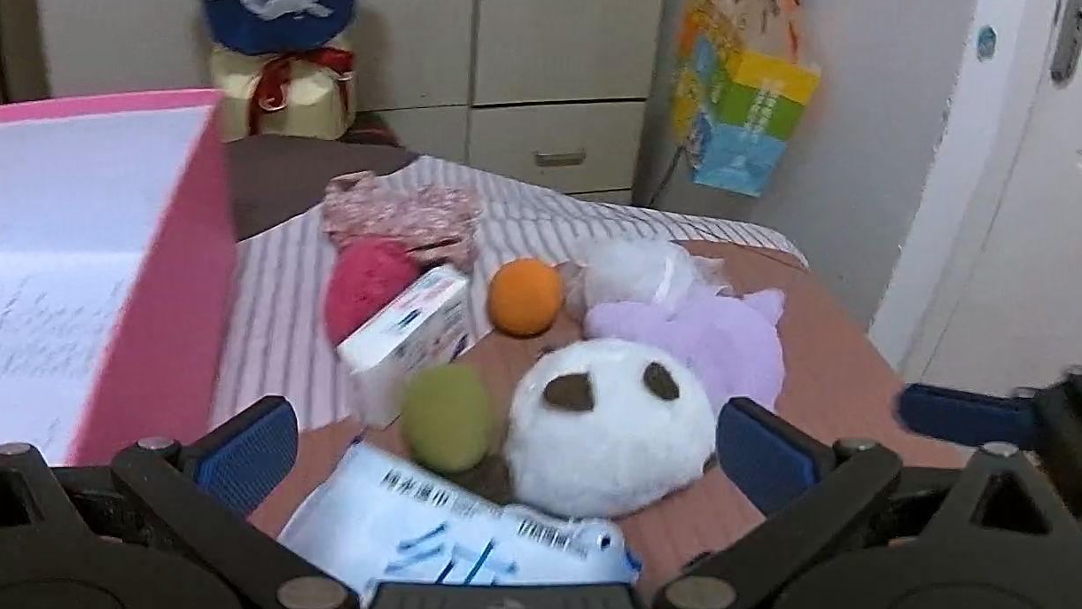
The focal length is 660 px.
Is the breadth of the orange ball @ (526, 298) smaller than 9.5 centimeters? yes
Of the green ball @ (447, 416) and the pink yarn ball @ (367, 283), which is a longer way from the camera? The pink yarn ball is deeper.
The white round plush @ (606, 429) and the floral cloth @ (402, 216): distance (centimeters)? 16.4 centimeters
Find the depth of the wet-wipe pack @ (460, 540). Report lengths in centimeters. Approximately 21.8 centimeters.
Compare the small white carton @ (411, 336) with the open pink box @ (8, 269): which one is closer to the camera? The small white carton is the nearer one.
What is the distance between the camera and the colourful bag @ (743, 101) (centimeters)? Depth: 74.8 centimeters.
